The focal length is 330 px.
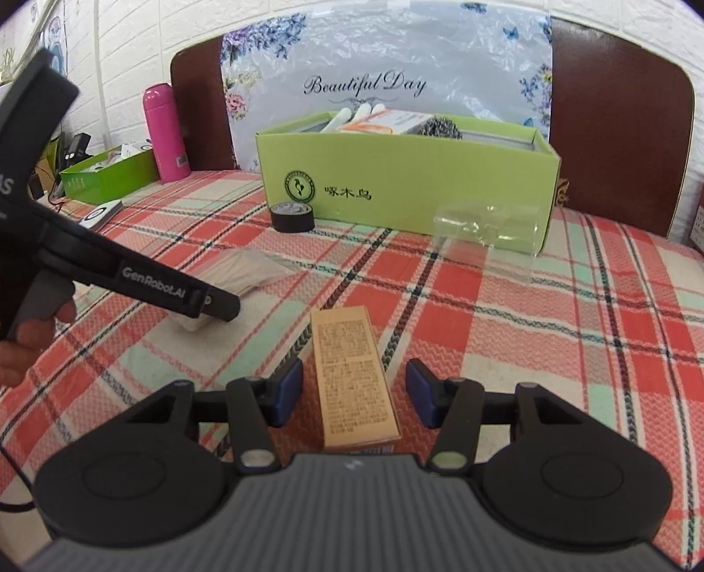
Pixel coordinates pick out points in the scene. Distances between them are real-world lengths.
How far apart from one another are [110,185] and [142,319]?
42.5 cm

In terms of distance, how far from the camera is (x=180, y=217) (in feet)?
1.179

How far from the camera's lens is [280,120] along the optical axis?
44.5cm

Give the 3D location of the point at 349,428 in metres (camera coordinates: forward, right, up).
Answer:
(0.118, -0.002, -0.055)

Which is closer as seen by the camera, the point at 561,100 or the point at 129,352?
the point at 129,352

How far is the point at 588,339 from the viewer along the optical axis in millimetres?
177

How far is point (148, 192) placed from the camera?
47.1cm

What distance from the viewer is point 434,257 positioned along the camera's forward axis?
0.259m

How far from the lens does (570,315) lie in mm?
196

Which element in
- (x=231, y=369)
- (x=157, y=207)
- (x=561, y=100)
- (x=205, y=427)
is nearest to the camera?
(x=205, y=427)

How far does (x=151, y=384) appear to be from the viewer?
164 millimetres

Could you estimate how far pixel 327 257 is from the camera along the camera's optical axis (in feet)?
0.864

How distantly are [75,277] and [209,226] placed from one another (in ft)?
0.832

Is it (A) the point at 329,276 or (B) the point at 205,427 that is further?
(A) the point at 329,276

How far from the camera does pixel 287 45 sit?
36.8 centimetres

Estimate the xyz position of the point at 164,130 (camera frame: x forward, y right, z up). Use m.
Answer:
(0.479, -0.348, 0.287)

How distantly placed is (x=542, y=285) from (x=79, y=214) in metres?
0.704

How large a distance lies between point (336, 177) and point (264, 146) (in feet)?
0.274

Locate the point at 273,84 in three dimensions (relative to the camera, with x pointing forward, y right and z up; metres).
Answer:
(0.410, -0.119, 0.301)

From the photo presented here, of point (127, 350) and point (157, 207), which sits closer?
point (127, 350)

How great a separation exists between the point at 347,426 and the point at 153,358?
0.468 feet

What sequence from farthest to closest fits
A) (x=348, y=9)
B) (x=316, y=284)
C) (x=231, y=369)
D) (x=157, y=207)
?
(x=157, y=207) > (x=348, y=9) > (x=316, y=284) > (x=231, y=369)

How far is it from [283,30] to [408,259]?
0.388 m
